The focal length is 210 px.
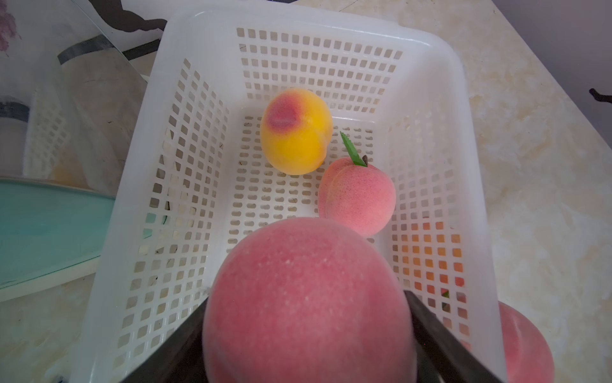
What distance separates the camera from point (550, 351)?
18.2 cm

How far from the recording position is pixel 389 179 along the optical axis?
7.92 inches

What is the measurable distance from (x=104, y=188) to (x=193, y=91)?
0.096 meters

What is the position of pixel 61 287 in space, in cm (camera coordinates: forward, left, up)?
(20.9, 24.2, -9.5)

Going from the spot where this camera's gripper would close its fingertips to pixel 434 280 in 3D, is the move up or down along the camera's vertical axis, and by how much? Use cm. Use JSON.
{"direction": "down", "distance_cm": 3.1}

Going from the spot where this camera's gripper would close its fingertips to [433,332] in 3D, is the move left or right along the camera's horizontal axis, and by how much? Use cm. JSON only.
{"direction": "right", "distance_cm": 4.0}

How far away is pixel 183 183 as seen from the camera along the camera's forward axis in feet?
0.581

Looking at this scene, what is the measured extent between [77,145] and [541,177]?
0.502 metres

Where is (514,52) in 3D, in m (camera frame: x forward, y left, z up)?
(0.347, -0.337, 0.201)

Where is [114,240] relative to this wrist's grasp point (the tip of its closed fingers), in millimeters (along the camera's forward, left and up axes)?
(34, 117, 18)

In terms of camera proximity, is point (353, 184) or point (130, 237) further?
point (353, 184)

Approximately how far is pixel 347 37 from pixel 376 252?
197 mm

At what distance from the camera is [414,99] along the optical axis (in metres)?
0.239

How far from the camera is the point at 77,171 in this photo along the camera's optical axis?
118 millimetres

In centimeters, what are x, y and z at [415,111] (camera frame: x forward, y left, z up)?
(23.8, -12.0, 7.6)

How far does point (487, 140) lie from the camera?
305mm

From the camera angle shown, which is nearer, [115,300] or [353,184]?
[115,300]

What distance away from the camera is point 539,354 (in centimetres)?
17.8

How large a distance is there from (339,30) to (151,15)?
263 mm

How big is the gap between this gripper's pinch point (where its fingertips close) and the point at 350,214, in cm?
10.5

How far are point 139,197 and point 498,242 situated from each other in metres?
0.384

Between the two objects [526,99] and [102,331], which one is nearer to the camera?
[102,331]

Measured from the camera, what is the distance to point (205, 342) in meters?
0.063

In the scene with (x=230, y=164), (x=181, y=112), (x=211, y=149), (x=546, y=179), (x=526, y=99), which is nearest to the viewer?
(x=181, y=112)

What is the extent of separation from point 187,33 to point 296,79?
109mm

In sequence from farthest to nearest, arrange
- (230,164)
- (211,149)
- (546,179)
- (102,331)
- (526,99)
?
(526,99) > (546,179) > (230,164) > (211,149) > (102,331)

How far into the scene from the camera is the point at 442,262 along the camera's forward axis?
19.1cm
